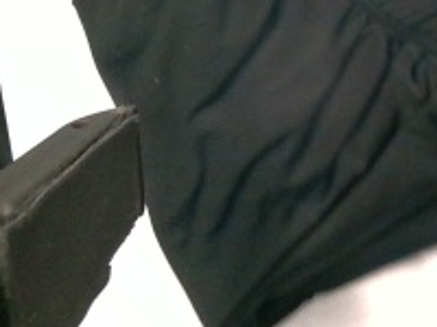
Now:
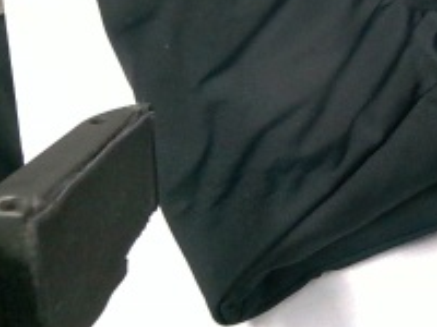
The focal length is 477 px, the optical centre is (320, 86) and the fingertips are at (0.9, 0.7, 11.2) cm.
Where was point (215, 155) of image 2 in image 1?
[208, 187]
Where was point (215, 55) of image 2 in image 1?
[204, 88]
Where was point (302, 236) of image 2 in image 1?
[294, 264]
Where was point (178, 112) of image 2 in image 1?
[170, 146]
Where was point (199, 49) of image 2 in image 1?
[189, 82]
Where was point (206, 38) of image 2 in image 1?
[195, 70]
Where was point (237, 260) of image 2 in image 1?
[234, 289]
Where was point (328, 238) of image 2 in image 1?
[318, 264]
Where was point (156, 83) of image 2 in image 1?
[148, 117]
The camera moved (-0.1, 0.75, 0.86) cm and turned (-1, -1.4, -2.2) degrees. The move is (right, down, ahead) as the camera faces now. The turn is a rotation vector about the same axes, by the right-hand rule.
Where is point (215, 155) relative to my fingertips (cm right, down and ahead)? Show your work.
Same point in image 1: (208, 187)
Lens distortion: small
With the camera's turn undone = (208, 187) rotated by (1, 1.4, 2.2) degrees = (217, 174)
Disparity in y = 174 − 155 = 19 px
Pixels from centre = 174 − 86 = 88 px
Depth = (focal length × move down − pixels from centre × move ahead) ÷ disparity = (477 × 0.75 − 88 × 0.86) ÷ 19 = (357.75 − 75.68) ÷ 19 = 282.07 ÷ 19 = 14.8 cm
Right of the camera = (x − centre x) × depth ÷ focal length = (215 − 320) × 14.8 ÷ 477 = -3.3 cm
Down from the camera = (y − centre y) × depth ÷ focal length = (155 − 86) × 14.8 ÷ 477 = 2.1 cm
Offset = (right, down, depth) − fingertips = (-3.3, 2.1, 14.8) − (0.9, 0.7, 11.2) = (-4.2, 1.4, 3.6) cm
Between the fingers? no
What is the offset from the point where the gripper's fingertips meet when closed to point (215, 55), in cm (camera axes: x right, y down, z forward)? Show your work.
Same point in image 1: (204, 88)
Lens distortion: small
With the camera's turn undone = (204, 88) rotated by (1, 1.4, 2.2) degrees = (216, 75)
Disparity in y = 75 − 55 = 20 px
Pixels from centre = 75 − 86 = -11 px
Depth = (focal length × move down − pixels from centre × move ahead) ÷ disparity = (477 × 0.75 − (-11) × 0.86) ÷ 20 = (357.75 − (-9.46)) ÷ 20 = 367.21 ÷ 20 = 18.4 cm
Right of the camera = (x − centre x) × depth ÷ focal length = (215 − 320) × 18.4 ÷ 477 = -4.1 cm
Down from the camera = (y − centre y) × depth ÷ focal length = (55 − 86) × 18.4 ÷ 477 = -1.2 cm
Offset = (right, down, depth) − fingertips = (-4.1, -1.2, 18.4) − (0.9, 0.7, 11.2) = (-5.0, -1.9, 7.2) cm
Between the fingers? no
